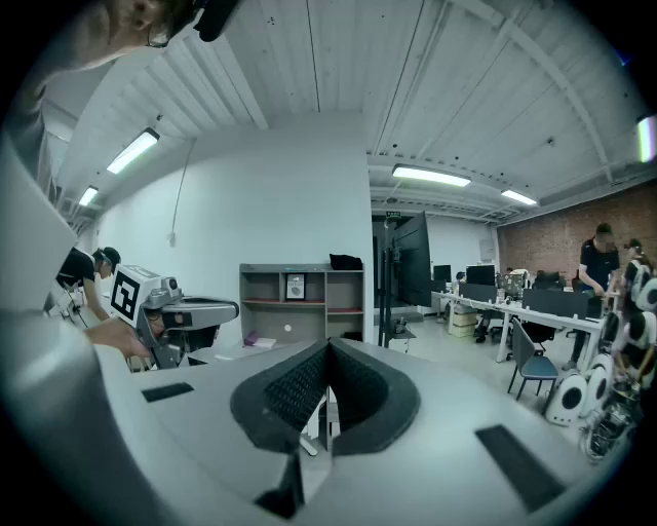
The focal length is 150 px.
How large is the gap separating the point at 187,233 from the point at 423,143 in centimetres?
295.5

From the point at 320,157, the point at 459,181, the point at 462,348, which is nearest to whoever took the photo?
the point at 320,157

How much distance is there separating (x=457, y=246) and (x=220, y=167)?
17.340 feet

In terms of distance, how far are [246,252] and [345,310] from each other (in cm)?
89.0

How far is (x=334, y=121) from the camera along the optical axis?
123.0 cm

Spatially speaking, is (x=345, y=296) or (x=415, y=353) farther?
(x=415, y=353)

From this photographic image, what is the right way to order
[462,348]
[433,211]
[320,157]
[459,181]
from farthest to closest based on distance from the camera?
1. [433,211]
2. [462,348]
3. [459,181]
4. [320,157]

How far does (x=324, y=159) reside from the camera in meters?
1.201

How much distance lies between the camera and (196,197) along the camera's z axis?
48.17 inches

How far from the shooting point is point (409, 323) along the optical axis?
3303 millimetres

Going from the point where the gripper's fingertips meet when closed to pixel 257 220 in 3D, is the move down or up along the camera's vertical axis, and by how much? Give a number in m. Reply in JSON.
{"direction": "up", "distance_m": 0.400}

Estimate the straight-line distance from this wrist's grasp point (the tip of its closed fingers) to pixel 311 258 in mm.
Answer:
1056

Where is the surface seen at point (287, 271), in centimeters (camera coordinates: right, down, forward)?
(-28.6, 6.3, 106.2)

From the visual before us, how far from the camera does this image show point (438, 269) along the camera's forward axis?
3234 mm

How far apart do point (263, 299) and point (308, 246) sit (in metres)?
0.524

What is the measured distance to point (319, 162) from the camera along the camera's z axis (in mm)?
1201

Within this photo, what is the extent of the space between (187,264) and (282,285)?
3.410 ft

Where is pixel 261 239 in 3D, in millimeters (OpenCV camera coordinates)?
(-539, -182, 1174)

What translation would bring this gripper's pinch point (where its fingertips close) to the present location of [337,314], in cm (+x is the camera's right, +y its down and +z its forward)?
(6.8, 33.6, 102.1)

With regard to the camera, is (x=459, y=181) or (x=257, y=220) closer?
(x=257, y=220)

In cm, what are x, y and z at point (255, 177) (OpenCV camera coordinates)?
(-65.8, -76.1, 121.1)

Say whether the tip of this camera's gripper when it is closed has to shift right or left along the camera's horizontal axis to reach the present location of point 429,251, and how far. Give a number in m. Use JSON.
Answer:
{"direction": "right", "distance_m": 0.740}

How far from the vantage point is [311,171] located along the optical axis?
3.928 ft

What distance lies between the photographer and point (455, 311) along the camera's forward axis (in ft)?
7.848

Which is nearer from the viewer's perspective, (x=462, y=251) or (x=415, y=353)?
(x=415, y=353)

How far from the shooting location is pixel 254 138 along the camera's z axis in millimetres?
1238

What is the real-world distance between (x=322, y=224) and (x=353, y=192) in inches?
14.32
